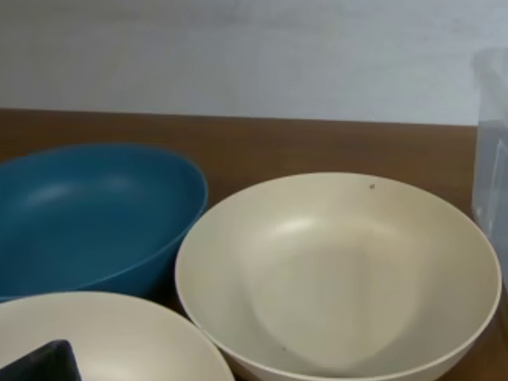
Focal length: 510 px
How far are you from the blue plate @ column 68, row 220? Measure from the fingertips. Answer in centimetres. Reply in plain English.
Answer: The gap between the jaw tips and the blue plate is about 40 cm.
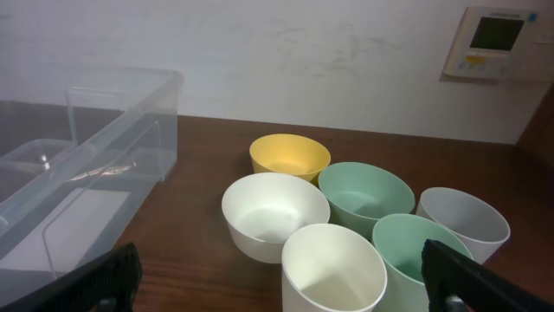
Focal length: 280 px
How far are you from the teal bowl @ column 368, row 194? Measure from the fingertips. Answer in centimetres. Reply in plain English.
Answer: The gap between the jaw tips and the teal bowl @ column 368, row 194 is about 34 cm.
